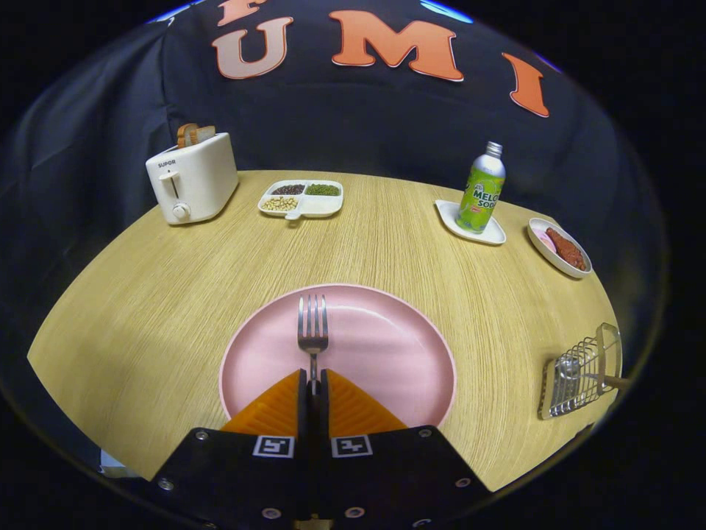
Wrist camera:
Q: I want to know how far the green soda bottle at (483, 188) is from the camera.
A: 34.7 centimeters from the camera.
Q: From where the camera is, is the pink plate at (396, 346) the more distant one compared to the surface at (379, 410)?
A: yep
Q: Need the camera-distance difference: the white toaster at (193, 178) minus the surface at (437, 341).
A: 11.2 centimeters behind.
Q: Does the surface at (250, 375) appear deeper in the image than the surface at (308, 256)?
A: nope
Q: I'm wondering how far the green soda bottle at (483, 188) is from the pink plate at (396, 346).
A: I'd say 32.4 centimeters.
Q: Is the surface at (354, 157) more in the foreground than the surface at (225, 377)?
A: nope
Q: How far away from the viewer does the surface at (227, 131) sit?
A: It's 63.7 centimeters away.
